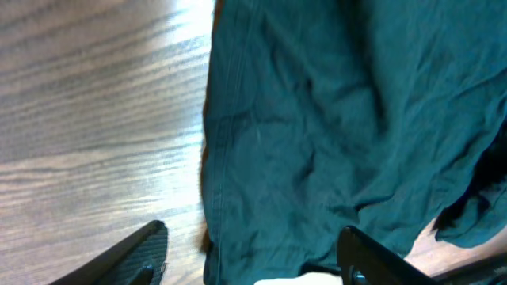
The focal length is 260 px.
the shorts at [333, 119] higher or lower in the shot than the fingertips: higher
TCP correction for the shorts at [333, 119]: 6.2 centimetres to the right, 0.1 centimetres up
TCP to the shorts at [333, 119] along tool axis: 11.8 centimetres
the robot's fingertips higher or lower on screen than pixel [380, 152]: lower
